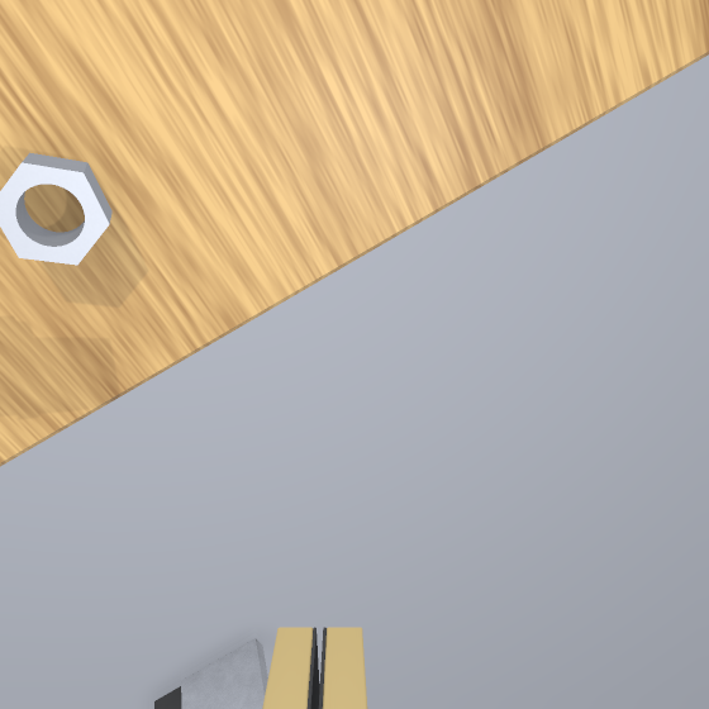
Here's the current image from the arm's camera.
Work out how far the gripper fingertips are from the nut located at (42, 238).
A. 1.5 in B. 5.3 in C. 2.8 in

B. 5.3 in

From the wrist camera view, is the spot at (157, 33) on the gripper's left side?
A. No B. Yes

B. Yes

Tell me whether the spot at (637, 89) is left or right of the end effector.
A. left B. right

B. right

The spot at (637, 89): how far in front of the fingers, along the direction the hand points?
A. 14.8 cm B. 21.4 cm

A. 14.8 cm

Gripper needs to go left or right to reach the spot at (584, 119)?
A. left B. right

B. right

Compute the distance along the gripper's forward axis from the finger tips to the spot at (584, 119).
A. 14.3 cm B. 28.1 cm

A. 14.3 cm

